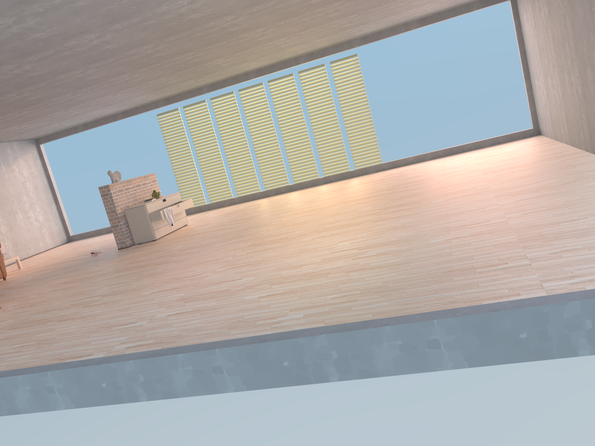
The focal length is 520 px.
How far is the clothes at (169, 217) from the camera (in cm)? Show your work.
Opposite edges: (166, 208), (173, 225)
Physical size ≈ 31.3 cm
Size in pixels = √((173 − 166)² + (225 − 208)²) = 18 px
Depth = focal length × physical size ÷ size in pixels = 520 × 31.3 ÷ 18 = 904.2 cm
